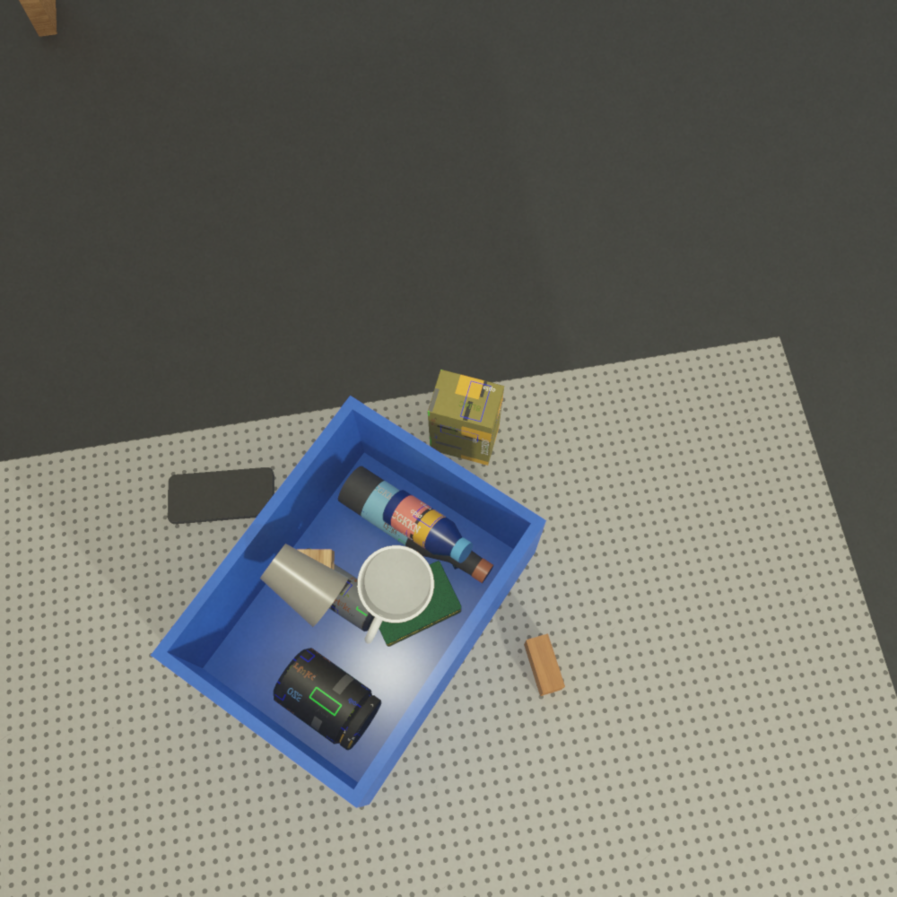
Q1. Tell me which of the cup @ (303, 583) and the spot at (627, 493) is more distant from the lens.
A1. The spot at (627, 493) is more distant.

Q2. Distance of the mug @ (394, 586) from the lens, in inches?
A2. It's 47.2 inches away.

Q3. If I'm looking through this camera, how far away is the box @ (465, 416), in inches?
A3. Around 47.9 inches.

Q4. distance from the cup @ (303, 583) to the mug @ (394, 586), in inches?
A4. They're about 5.5 inches apart.

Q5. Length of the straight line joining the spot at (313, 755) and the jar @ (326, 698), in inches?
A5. Looks like 2.8 inches.

